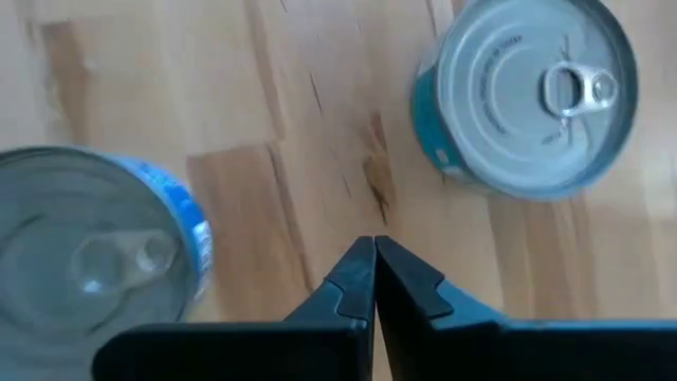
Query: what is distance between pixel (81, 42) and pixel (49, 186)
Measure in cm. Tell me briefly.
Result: Straight-line distance, pixel (81, 42) to pixel (49, 186): 6.7 centimetres.
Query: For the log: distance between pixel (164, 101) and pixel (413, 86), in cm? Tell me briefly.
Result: A string stretched from pixel (164, 101) to pixel (413, 86) would measure 11.0 centimetres.
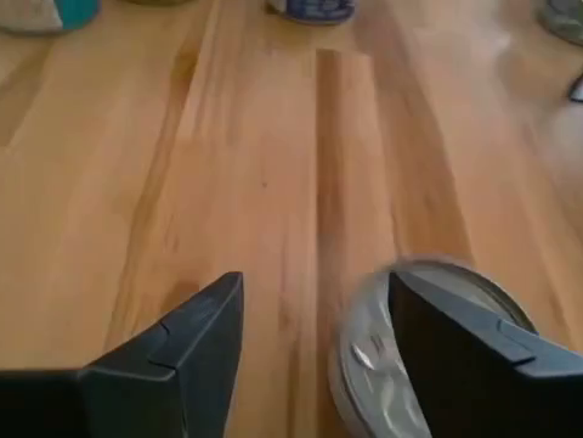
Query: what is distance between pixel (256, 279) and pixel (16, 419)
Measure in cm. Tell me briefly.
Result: Straight-line distance, pixel (256, 279) to pixel (16, 419): 16.3 centimetres.
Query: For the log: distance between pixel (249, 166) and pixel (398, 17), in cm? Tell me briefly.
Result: A string stretched from pixel (249, 166) to pixel (398, 17) would measure 22.1 centimetres.
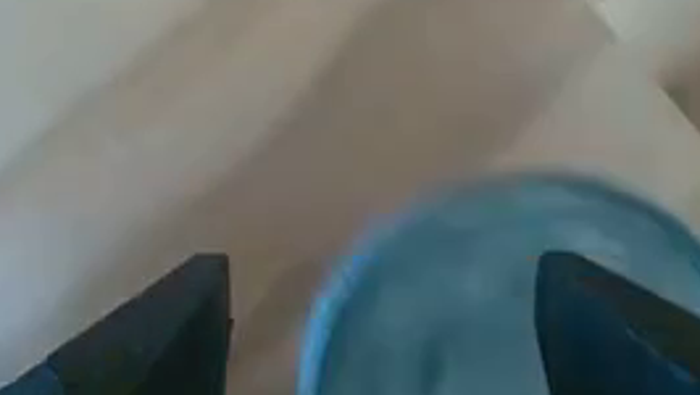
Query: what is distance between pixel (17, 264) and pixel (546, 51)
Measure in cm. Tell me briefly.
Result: Straight-line distance, pixel (17, 264) to pixel (546, 51): 12.5 centimetres.
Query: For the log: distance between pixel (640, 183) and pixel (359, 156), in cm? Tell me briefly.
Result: A string stretched from pixel (640, 183) to pixel (359, 156) would measure 6.4 centimetres.
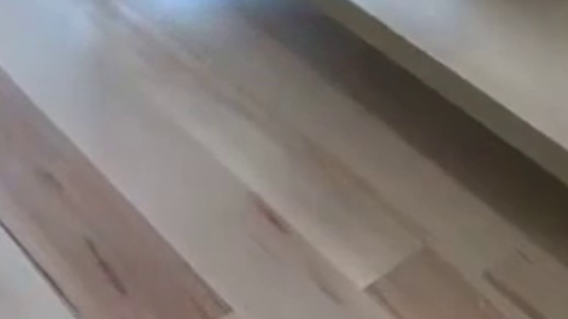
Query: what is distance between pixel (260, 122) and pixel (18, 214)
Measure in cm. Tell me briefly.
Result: Straight-line distance, pixel (260, 122) to pixel (18, 214): 11.1 centimetres.
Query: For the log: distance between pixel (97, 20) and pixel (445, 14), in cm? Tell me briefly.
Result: A string stretched from pixel (97, 20) to pixel (445, 14) would measure 15.6 centimetres.
